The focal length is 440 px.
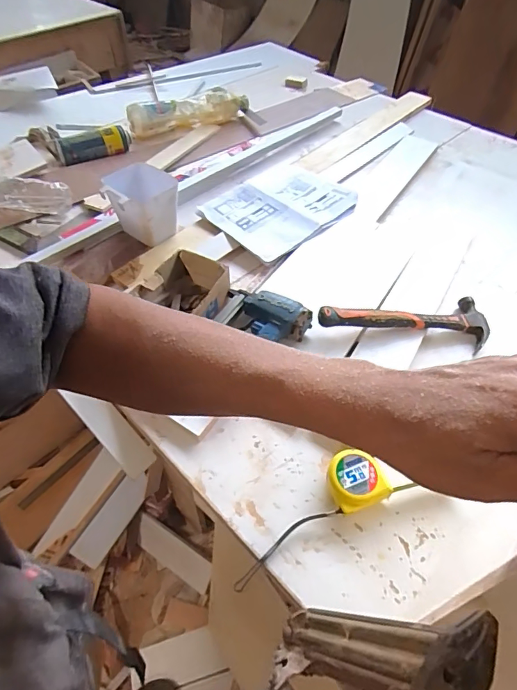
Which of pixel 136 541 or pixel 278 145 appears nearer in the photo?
pixel 278 145

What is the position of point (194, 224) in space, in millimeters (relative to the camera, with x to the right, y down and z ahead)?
(-128, -245, 878)

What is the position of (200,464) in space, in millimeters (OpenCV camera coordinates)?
(-75, 153, 588)

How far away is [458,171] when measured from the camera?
103.6 cm

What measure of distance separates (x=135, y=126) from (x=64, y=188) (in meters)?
0.357

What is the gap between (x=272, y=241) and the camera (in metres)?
0.834

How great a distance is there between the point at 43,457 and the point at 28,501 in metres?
0.127

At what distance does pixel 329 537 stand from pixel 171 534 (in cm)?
86.2

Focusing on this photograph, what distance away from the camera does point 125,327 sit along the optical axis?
274 mm

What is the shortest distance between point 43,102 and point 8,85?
122 mm

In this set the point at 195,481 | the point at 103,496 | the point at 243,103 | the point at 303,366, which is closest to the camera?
the point at 303,366

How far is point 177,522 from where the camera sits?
1284mm

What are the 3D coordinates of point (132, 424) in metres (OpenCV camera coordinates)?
(-0.175, 0.109, 0.626)

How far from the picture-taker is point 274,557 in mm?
521

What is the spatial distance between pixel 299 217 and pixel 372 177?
27.1 centimetres

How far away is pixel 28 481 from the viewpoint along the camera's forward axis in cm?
132.1

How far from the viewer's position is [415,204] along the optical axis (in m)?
0.939

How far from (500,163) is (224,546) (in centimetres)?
115.1

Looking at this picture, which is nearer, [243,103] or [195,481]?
[195,481]

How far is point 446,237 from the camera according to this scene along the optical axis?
0.868 metres

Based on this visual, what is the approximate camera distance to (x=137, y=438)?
628 millimetres

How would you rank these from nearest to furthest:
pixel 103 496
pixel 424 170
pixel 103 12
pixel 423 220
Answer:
pixel 423 220
pixel 424 170
pixel 103 496
pixel 103 12
